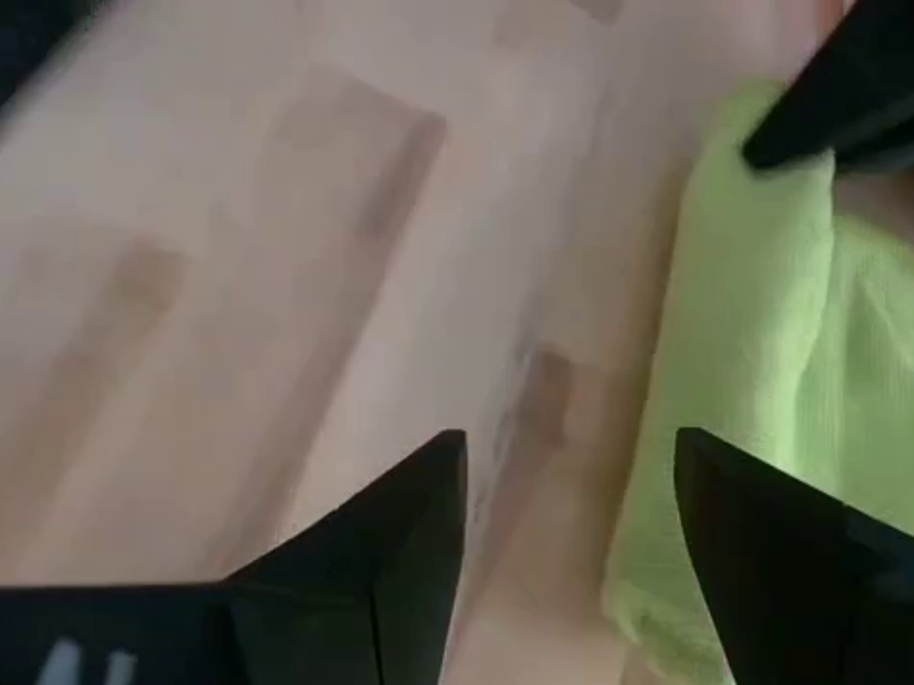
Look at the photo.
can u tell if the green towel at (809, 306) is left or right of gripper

right

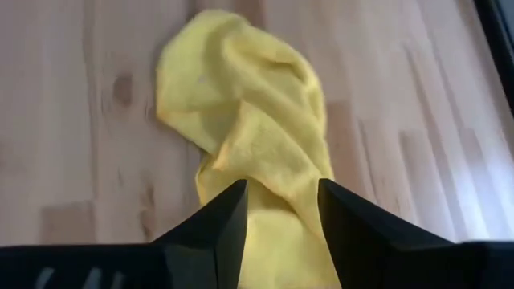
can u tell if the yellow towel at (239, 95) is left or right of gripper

left

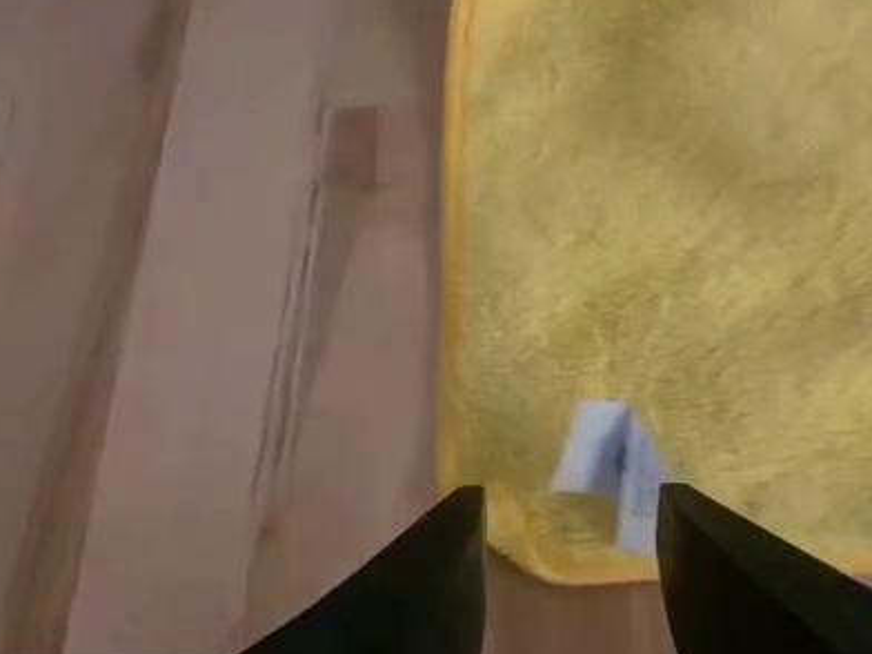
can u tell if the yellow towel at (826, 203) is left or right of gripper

right

